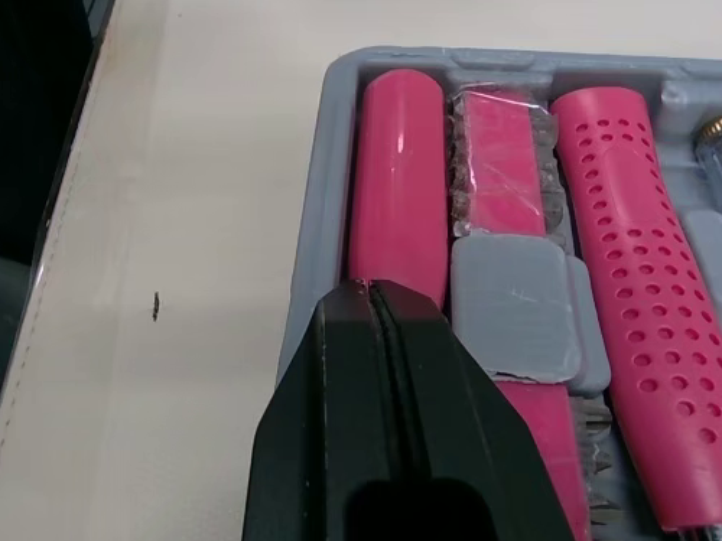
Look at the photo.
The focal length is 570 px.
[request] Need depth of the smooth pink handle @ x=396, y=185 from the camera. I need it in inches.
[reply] Looks like 5 inches.
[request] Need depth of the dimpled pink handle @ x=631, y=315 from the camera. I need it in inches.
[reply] Looks like 4 inches.
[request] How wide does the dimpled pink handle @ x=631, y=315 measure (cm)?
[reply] Close to 2 centimetres.
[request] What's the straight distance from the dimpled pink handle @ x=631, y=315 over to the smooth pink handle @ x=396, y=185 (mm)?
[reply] I get 52 millimetres.
